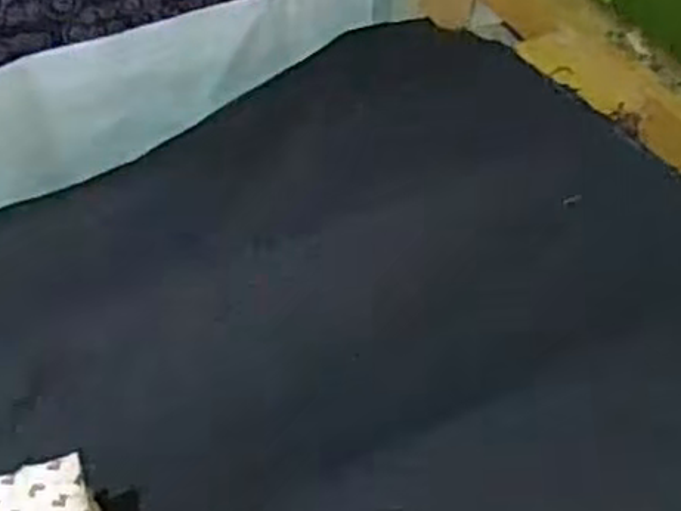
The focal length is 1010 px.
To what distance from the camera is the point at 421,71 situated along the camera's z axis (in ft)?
2.315

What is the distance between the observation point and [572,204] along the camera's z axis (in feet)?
1.912

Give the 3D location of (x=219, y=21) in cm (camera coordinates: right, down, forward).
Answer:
(-9.8, -19.0, 80.7)

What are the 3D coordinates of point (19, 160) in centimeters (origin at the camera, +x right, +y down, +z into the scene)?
(-25.3, -7.6, 80.1)

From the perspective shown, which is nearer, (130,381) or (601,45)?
(130,381)

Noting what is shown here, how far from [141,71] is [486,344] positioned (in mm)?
406

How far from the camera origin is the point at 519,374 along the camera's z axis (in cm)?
52.5

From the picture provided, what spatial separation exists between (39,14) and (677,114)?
454 millimetres

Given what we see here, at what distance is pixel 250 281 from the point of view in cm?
56.6

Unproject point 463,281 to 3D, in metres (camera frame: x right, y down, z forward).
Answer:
(0.067, 0.013, 0.557)

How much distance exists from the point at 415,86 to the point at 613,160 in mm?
148

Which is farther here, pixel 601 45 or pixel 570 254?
pixel 601 45

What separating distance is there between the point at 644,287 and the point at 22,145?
493 millimetres

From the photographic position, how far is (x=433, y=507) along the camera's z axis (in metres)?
0.499

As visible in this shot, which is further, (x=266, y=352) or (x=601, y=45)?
(x=601, y=45)

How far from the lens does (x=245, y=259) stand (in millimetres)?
573

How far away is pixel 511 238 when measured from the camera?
1.869 ft

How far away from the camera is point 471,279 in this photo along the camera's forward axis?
1.826 ft

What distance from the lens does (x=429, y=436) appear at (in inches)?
20.43

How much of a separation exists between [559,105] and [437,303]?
0.197m
